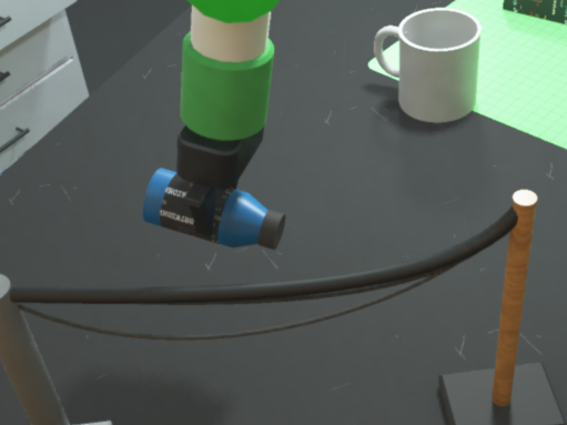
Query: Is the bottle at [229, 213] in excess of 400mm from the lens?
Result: Yes
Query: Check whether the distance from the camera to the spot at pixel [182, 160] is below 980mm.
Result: Yes
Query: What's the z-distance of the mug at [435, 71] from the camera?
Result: About 972mm
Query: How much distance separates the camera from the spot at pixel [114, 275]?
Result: About 880mm
